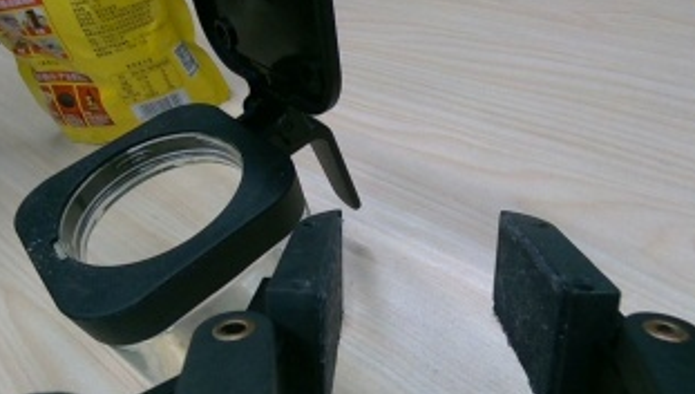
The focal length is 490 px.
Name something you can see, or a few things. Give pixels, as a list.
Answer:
- jar [157,242]

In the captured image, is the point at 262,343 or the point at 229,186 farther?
the point at 229,186

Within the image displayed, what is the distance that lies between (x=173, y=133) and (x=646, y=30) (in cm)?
30.7

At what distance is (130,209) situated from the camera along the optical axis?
27.9 centimetres

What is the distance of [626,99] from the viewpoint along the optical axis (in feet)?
0.880

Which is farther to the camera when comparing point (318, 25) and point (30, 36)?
point (30, 36)

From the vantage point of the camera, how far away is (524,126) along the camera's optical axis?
26.8 centimetres

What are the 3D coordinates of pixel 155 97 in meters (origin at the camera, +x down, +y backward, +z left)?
(-0.062, -0.316, 0.120)

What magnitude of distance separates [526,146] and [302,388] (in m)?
0.215

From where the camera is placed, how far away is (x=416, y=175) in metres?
0.256

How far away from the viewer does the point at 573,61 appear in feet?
0.992

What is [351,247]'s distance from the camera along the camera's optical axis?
230 mm

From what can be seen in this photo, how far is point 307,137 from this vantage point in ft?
0.561

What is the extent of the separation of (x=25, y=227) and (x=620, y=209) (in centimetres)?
23.2

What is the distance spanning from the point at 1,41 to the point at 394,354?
29.1cm

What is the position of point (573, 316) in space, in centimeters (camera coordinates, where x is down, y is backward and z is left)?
(1.8, -7.0, -3.4)

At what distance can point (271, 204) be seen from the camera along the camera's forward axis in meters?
0.139

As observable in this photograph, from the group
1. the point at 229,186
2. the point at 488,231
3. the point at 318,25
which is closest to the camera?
the point at 318,25
